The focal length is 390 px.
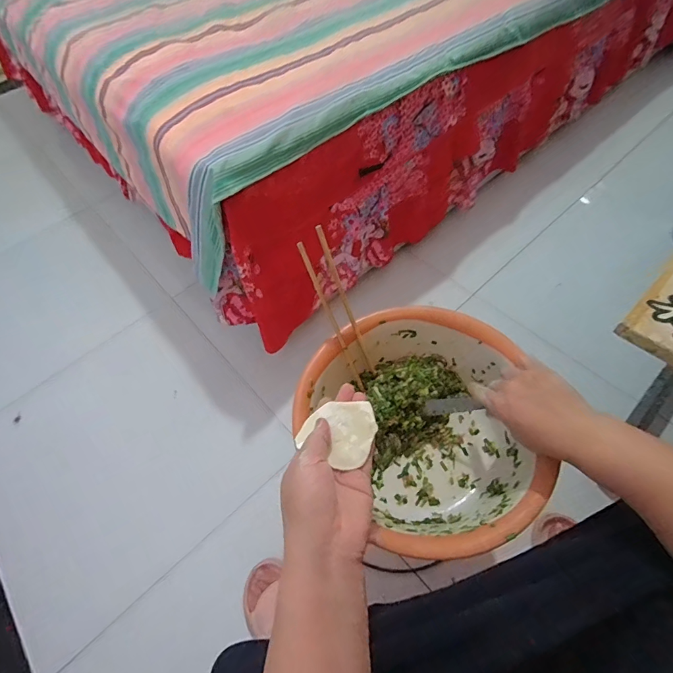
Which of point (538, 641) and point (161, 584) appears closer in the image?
point (538, 641)

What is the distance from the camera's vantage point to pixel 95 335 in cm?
122.7

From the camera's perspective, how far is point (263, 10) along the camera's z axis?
0.881 metres

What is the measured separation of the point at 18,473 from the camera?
848mm

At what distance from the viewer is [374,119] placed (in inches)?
29.37

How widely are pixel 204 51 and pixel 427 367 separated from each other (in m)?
0.779

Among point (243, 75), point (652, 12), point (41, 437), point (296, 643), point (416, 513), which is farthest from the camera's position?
point (652, 12)

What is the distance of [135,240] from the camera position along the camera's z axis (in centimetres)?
125.0

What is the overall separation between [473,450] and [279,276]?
48.0 centimetres

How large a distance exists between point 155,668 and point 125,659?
57mm

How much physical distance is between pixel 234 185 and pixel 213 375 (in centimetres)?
49.4

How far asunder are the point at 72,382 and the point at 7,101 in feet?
5.204

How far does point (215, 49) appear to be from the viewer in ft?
2.613

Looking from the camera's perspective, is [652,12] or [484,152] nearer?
[484,152]

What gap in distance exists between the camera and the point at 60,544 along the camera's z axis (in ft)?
2.615

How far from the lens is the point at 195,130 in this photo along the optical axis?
26.43 inches

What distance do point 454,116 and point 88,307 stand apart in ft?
3.983

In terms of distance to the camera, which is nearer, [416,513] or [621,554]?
[621,554]

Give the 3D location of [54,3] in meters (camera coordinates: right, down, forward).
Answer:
(-0.731, -0.865, 1.006)

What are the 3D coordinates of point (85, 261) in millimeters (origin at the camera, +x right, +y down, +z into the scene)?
(-854, -256, 1316)

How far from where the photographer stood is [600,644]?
0.322 m

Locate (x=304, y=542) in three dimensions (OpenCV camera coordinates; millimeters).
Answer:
(-22, 143, 269)

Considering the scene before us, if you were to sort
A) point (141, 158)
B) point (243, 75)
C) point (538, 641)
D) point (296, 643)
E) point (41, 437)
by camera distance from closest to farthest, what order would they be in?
1. point (296, 643)
2. point (538, 641)
3. point (243, 75)
4. point (141, 158)
5. point (41, 437)
